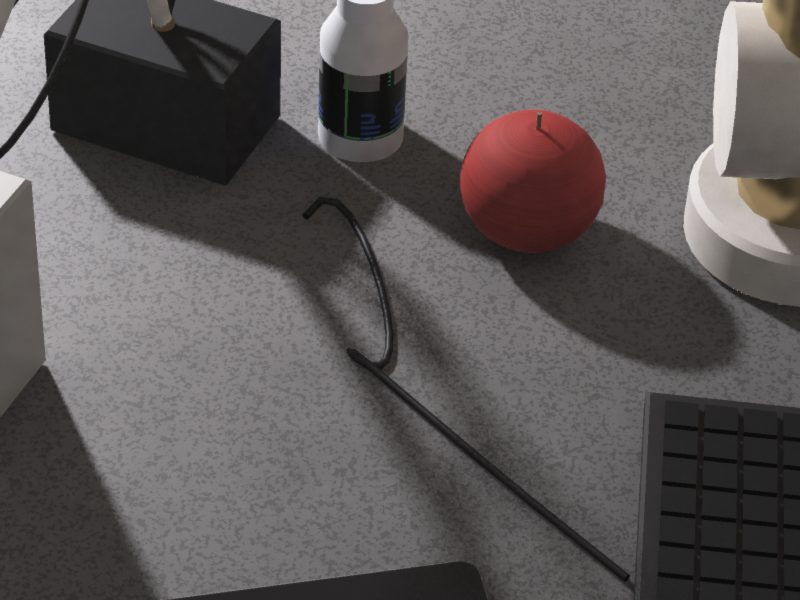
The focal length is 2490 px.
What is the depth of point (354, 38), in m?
1.309
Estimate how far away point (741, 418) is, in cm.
120.5
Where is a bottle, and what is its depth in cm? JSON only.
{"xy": [362, 80], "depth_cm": 132.0}
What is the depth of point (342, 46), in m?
1.312
